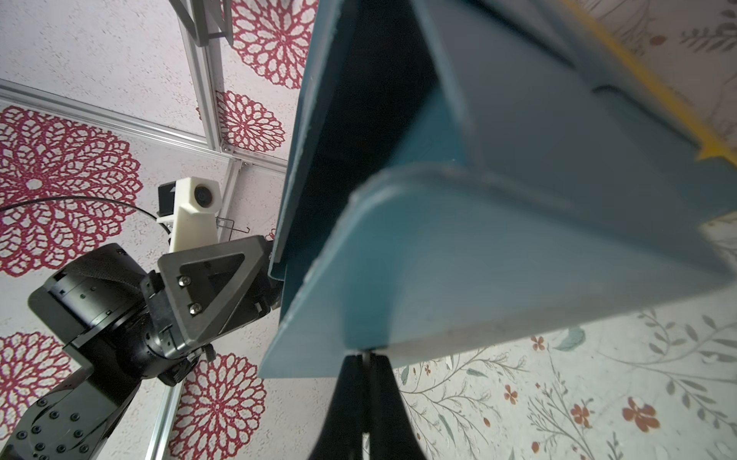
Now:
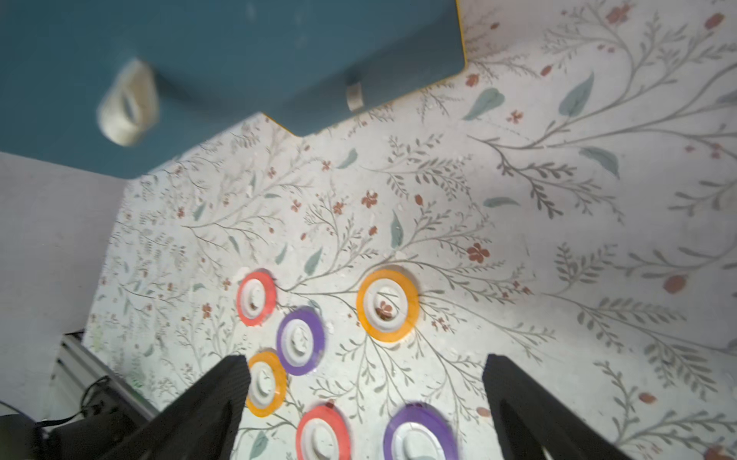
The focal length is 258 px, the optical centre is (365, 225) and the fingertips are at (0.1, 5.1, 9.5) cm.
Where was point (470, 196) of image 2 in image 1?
out of view
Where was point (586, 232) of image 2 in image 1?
out of view
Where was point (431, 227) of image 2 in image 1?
out of view
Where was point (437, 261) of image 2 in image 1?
out of view
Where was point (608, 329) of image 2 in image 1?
out of view
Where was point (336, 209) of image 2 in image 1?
[578, 416]
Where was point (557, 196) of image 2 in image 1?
out of view
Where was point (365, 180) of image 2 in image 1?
[616, 378]
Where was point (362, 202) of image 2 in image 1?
[627, 417]
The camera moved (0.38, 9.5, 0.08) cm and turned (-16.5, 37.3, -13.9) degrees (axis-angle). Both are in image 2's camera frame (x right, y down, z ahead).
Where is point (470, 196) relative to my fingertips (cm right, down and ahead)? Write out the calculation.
Match in image 1: out of view, so can't triangulate
Depth by eye: about 20.6 cm
Right of the camera = (x - centre x) * depth / focal length = (470 - 365) * 20.6 / 258 = 8.4 cm
Down from the camera = (y - centre y) * depth / focal length = (196 - 225) * 20.6 / 258 = -2.3 cm
From the fingertips = (right, down, depth) - fingertips = (8.4, -2.3, 20.6) - (0.1, 5.1, 9.5) = (8.3, -7.4, 11.1) cm
Between the fingers? no
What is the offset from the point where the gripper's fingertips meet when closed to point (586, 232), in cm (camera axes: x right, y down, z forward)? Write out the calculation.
Match in image 1: out of view, so can't triangulate
Depth by eye: about 16.8 cm
Right of the camera = (x - centre x) * depth / focal length = (586 - 365) * 16.8 / 258 = 14.4 cm
Down from the camera = (y - centre y) * depth / focal length = (232 - 225) * 16.8 / 258 = 0.5 cm
From the fingertips = (right, down, depth) - fingertips = (14.4, 0.5, 16.8) - (0.1, 5.1, 9.5) = (14.3, -4.6, 7.3) cm
Between the fingers? no
